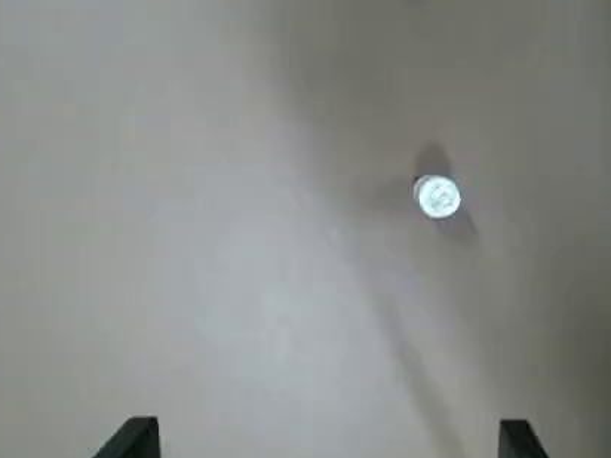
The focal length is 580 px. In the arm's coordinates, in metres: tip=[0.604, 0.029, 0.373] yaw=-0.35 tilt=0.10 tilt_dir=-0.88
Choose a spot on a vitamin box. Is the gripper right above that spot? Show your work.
Vitamin box: pixel (436, 199)
Where the gripper would land: (325, 225)
Offset right in the image ≈ 0.092 m
Offset up in the image ≈ 0.028 m
Image right, in the arm's axes = (cos(yaw), sin(yaw)) = (cos(-0.35), sin(-0.35)) = (0.939, -0.343)
Image up, in the arm's axes = (-sin(yaw), cos(yaw)) = (0.343, 0.939)
Move = offset right · image right + offset up · image up = 0.092 · (0.939, -0.343) + 0.028 · (0.343, 0.939) = (0.096, -0.005) m
Target = tip + move = (0.604, 0.029) + (0.096, -0.005) = (0.700, 0.024) m
Length of the move = √(0.096² + (-0.005)²) = 0.096 m
Lined up (within 0.02 m)? 0.096 ≥ 0.02, so no
